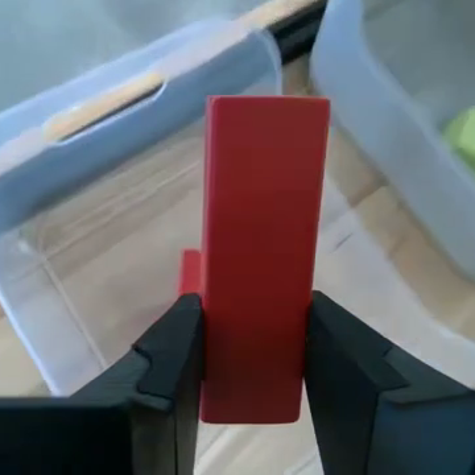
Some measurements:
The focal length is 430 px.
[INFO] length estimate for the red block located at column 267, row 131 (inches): 3
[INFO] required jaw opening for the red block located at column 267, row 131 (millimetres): 24
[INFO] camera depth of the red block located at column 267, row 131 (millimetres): 87
